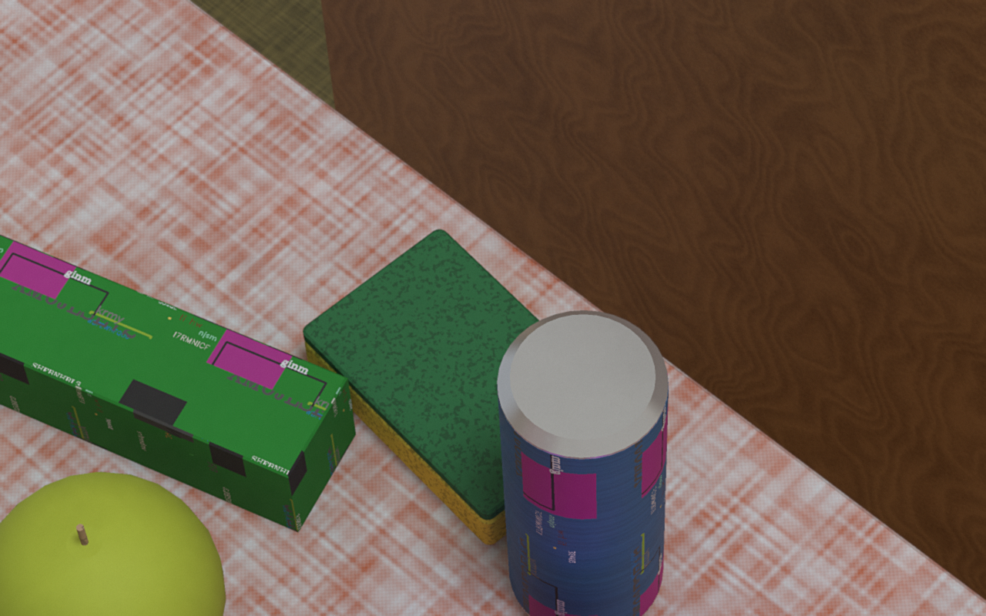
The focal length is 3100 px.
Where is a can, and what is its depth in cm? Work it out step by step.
Pixel: (584, 465)
Edges: (502, 463), (665, 463)
Size in the image = 665 − 502 = 163 px
Real size ≈ 5.2 cm
Depth = focal length × real size / size in the image = 3100 × 5.2 / 163 = 98.9 cm
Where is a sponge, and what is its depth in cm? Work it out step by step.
Pixel: (430, 369)
Edges: (388, 447), (527, 310)
Size in the image = √((527 − 388)² + (447 − 310)²) = 195 px
Real size ≈ 6.9 cm
Depth = focal length × real size / size in the image = 3100 × 6.9 / 195 = 109.7 cm
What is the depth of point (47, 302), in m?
1.09
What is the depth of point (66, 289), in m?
1.09
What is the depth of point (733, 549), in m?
1.07
